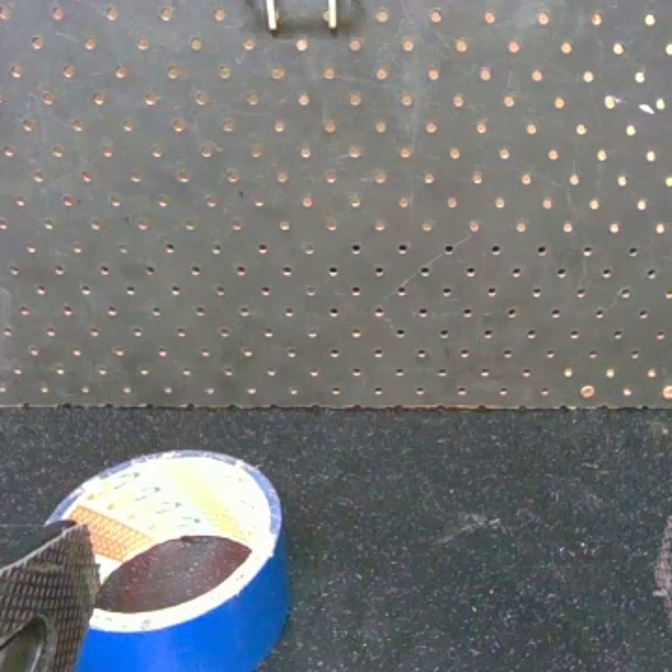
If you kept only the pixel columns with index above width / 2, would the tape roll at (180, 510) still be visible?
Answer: no
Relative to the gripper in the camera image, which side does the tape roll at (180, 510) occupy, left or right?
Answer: left
